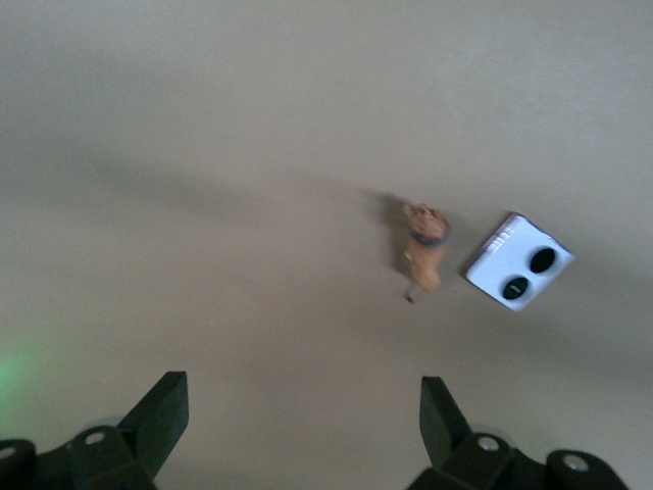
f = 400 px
The distance between the camera and the point at 439,234 comes out to 13.1 inches.
Of the two, the point at 275,166 and the point at 121,407, the one nearest the camera is the point at 275,166.
The estimated depth of the point at 545,125 from the camera is 14.4 inches.
The point at 121,407 lies at a distance from the point at 439,234 of about 18.0 inches.
From where the picture was taken, the point at 460,135 is about 14.6 inches away.
In camera coordinates, the point at 304,252 has a depth of 16.5 inches.
